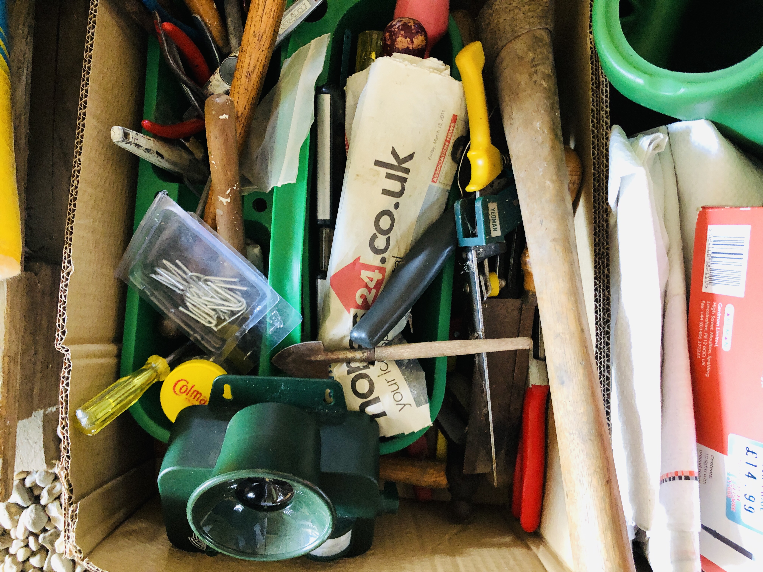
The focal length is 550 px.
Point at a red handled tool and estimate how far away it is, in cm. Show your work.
Position in the image: (531, 448)
Edge pixels: (526, 531), (540, 345)
Apparent size = √((540 - 526)² + (531 - 345)²) = 187 px
Actual size ≈ 15.7 cm
Distance = focal length × actual size / apparent size = 550 × 15.7 / 187 = 46.2 cm
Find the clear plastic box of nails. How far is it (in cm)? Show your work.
Position in the image: (205, 284)
Edge pixels: (138, 226), (274, 345)
Apparent size = √((274 - 138)² + (345 - 226)²) = 181 px
Actual size ≈ 14.4 cm
Distance = focal length × actual size / apparent size = 550 × 14.4 / 181 = 43.8 cm
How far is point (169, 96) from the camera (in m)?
0.493
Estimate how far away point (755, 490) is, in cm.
33.4
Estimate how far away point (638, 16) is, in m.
0.415
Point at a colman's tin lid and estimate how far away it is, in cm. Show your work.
Position in the image: (188, 386)
Edge pixels: (162, 409), (215, 363)
Apparent size = √((215 - 162)² + (409 - 363)²) = 70 px
Actual size ≈ 5.4 cm
Distance = focal length × actual size / apparent size = 550 × 5.4 / 70 = 42.4 cm
